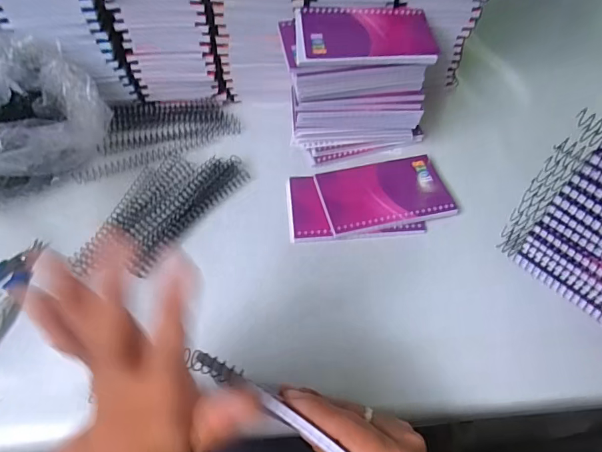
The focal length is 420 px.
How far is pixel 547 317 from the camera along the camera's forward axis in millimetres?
379

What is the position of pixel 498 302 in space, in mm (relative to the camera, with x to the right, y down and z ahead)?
(180, 70, 376)

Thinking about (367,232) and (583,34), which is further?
(583,34)

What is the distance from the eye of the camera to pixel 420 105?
0.432m

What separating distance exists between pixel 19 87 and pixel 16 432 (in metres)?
0.370

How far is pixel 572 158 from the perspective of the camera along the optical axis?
0.312 metres

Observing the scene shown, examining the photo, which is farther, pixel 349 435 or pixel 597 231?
pixel 597 231

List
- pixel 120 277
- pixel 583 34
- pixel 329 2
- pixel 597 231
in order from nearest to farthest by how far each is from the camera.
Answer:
pixel 597 231
pixel 120 277
pixel 329 2
pixel 583 34

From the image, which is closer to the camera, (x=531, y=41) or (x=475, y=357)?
(x=475, y=357)

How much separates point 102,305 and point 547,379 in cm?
36.6

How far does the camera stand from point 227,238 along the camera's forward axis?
0.412m

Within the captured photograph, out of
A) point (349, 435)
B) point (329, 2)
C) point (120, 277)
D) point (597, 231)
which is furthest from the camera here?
point (329, 2)

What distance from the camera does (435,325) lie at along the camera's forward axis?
0.361 m

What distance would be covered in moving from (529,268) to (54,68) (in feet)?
1.650

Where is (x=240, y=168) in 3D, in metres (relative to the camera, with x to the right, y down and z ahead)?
(-0.067, -0.063, 0.457)

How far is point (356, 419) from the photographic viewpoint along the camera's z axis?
0.252 m

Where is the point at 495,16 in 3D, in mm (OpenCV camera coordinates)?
(355, -383, 752)

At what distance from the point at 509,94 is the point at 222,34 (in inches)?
14.64

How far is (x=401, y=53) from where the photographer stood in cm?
39.5

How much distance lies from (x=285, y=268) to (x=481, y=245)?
0.195 metres

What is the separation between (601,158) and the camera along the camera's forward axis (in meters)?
0.294

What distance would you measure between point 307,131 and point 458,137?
181mm

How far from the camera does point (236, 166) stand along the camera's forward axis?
1.501 ft
